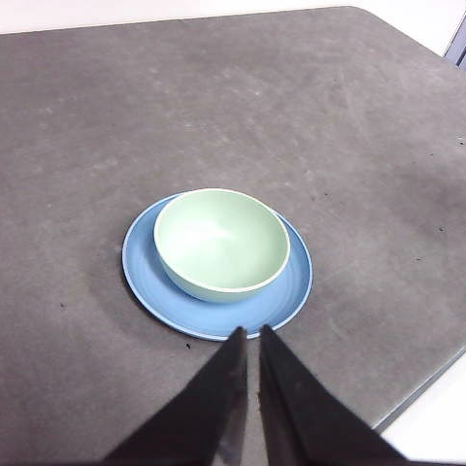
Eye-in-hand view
Find the true width of the green bowl.
Approx. 13.7 cm.
How do the blue plate and the green bowl compare, which is closer to the camera?
The blue plate.
